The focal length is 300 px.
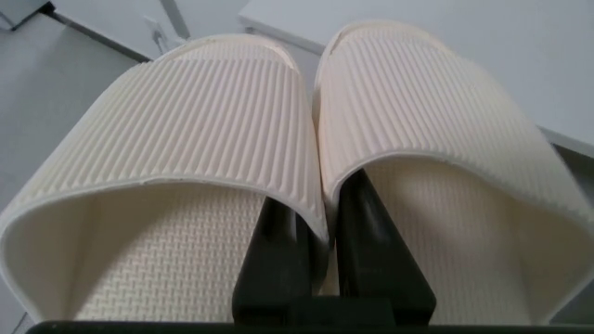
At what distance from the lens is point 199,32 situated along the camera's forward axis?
2.623 ft

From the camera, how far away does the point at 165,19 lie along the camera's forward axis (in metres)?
0.836

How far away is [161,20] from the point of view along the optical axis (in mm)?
851

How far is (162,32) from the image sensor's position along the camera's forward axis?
35.13 inches

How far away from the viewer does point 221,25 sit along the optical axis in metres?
0.739

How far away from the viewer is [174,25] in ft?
2.753

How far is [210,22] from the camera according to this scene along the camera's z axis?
749 millimetres

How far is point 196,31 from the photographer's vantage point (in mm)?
806
